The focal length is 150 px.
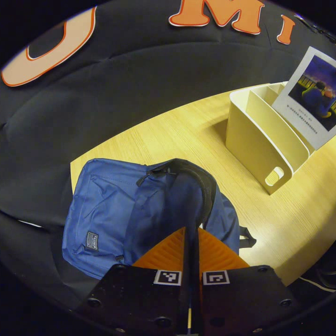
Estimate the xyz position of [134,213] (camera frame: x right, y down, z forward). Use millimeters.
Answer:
(-80, 119, 326)

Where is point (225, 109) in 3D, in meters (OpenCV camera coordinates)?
(0.227, -0.276, 0.530)

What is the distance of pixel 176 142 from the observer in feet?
1.58

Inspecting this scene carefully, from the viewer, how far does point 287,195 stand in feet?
1.03

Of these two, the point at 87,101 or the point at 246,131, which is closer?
the point at 246,131

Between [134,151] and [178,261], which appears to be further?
[134,151]

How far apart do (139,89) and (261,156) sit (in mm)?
414

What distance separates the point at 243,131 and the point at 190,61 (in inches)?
12.38

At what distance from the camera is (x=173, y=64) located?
35.5 centimetres

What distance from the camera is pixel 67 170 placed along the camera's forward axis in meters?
0.54

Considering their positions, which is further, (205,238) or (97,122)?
(97,122)

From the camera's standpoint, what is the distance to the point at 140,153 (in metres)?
0.48

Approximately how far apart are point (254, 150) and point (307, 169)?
10.19 inches

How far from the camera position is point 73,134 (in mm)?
433

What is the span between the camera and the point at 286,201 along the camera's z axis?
0.31m

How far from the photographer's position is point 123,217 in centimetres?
32.5

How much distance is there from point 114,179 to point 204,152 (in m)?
0.28
